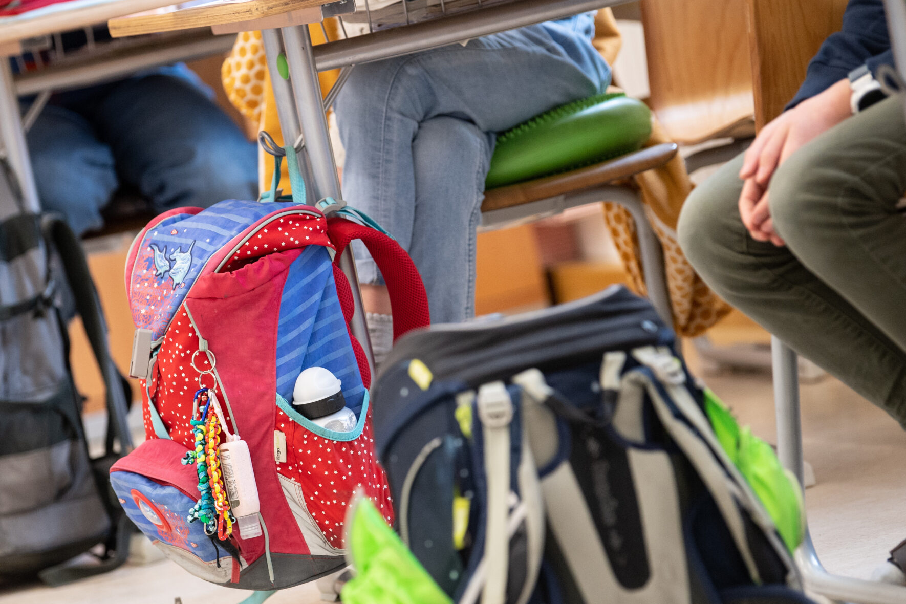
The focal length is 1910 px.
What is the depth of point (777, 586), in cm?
162.5
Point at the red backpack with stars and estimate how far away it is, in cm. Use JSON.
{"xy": [241, 389], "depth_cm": 200.4}
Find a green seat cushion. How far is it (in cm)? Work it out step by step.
Pixel: (569, 138)
Opposite edges: (487, 173), (649, 111)
Span in pixels = √((649 − 487)² + (173 − 111)²) = 173 px
Actual span ≈ 20.4 cm
Depth = focal length × actual span ÷ span in pixels = 1910 × 20.4 ÷ 173 = 225.2 cm
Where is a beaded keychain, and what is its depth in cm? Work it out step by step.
Pixel: (209, 468)
Opposite edges: (201, 388), (217, 537)
Span in pixels = √((217 − 201)² + (537 − 388)²) = 150 px
Actual span ≈ 15.8 cm
Depth = focal length × actual span ÷ span in pixels = 1910 × 15.8 ÷ 150 = 201.2 cm
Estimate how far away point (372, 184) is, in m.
2.146
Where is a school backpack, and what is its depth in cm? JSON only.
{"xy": [573, 542], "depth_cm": 162.0}
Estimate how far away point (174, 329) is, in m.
2.006
